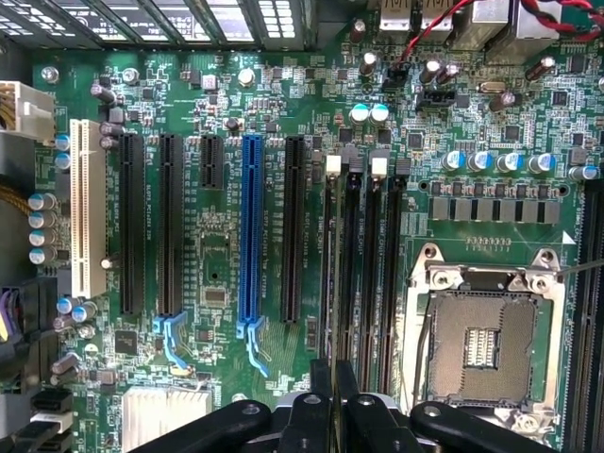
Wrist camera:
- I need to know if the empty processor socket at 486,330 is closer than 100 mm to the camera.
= no
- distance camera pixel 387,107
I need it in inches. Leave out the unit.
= 7.1
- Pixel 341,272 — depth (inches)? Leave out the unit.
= 7.3
